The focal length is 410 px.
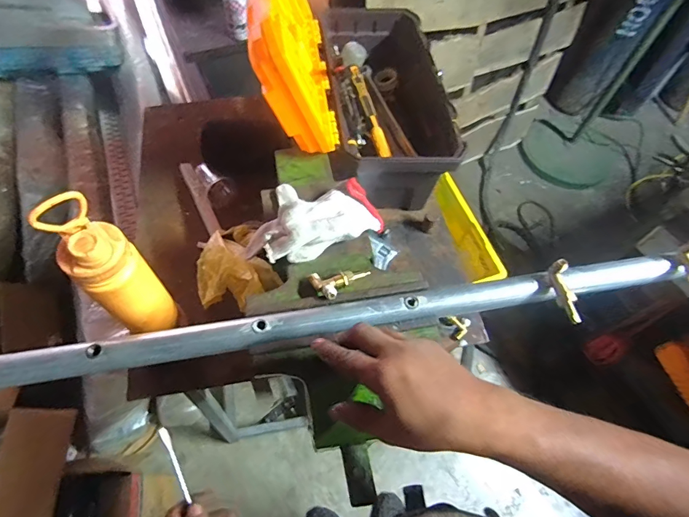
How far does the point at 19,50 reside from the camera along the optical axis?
1.143 metres

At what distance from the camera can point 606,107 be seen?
2.021 metres

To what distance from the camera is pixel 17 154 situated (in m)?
1.043

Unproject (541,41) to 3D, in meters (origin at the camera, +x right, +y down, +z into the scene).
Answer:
(0.744, -0.820, 1.622)

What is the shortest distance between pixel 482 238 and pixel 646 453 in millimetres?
1070

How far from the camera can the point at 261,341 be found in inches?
15.93

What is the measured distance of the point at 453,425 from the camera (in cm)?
29.9

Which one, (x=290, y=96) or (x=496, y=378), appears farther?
(x=496, y=378)

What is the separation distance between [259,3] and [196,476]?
1.089m

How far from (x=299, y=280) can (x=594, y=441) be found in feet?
0.999

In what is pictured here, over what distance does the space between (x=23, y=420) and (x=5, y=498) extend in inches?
6.02

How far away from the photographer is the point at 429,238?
0.767 meters

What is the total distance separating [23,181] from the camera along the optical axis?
39.51 inches

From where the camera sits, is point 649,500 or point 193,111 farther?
point 193,111

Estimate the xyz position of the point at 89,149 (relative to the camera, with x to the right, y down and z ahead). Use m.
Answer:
(-0.688, -0.291, 1.097)

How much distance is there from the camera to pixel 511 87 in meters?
1.718

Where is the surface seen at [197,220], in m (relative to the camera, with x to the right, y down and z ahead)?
(-0.272, -0.068, 0.748)

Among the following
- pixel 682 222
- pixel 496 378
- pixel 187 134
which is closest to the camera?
pixel 187 134

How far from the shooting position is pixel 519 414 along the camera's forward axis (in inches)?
12.11

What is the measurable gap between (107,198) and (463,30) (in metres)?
1.220

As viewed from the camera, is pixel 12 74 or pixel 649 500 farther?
pixel 12 74

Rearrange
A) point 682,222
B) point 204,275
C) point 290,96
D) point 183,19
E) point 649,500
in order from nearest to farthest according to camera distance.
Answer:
1. point 649,500
2. point 290,96
3. point 204,275
4. point 682,222
5. point 183,19

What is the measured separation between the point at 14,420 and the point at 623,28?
2559 millimetres
